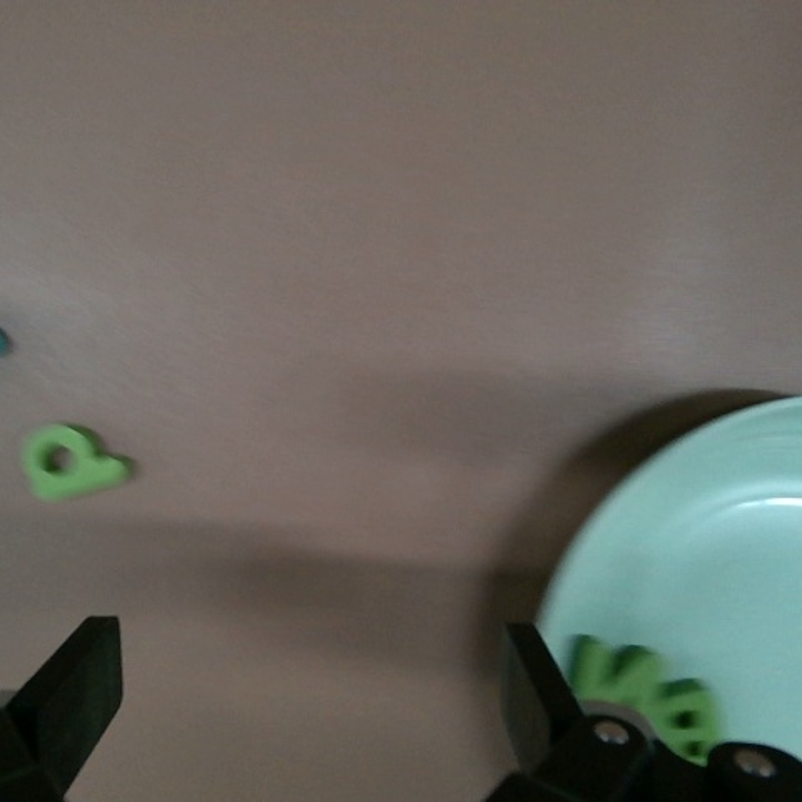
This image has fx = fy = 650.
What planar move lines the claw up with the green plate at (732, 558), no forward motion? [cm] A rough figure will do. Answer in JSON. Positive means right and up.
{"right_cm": 15, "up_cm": 0}
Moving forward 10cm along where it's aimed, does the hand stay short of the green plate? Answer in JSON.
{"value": false}
